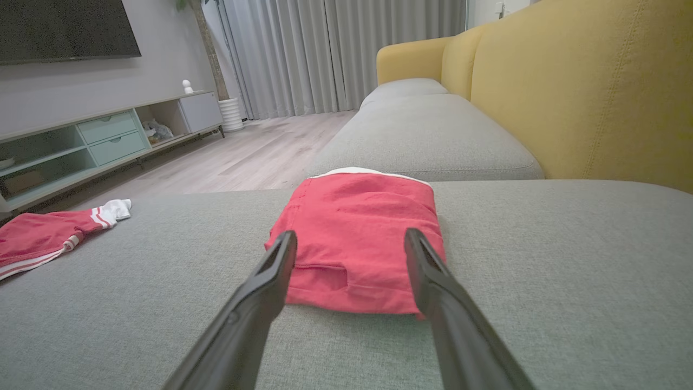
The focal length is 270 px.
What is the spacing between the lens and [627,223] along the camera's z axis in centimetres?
27.5

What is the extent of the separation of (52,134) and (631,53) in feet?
8.895

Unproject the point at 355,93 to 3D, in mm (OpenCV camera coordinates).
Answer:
(110, -1583, 3434)

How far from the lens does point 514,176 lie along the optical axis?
1.833 ft

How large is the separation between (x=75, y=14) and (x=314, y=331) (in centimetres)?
285.1

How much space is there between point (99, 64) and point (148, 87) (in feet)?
1.361

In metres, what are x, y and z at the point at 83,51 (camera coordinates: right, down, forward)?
(-1.887, -1.184, 1.800)

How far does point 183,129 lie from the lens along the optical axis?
2464 mm

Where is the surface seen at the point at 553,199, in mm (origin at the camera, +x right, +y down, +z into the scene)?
(264, -22, 336)

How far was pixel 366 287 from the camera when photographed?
18.5cm

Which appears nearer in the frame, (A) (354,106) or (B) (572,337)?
(B) (572,337)

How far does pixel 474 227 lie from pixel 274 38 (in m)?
3.886

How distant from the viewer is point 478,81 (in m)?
1.227

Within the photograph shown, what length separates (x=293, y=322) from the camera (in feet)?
0.697

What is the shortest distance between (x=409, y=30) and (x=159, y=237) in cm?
354.7

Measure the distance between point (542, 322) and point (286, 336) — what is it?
0.616 feet

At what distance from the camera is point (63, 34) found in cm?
166.8

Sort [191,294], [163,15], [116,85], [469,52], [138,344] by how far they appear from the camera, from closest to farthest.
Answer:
1. [138,344]
2. [191,294]
3. [469,52]
4. [116,85]
5. [163,15]

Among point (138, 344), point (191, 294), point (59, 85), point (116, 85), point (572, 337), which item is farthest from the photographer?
point (116, 85)

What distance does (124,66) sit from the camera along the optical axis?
2.173 metres

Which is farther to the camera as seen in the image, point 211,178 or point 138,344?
point 211,178

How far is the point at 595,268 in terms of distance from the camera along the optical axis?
22.3 cm

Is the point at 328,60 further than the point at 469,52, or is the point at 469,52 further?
the point at 328,60
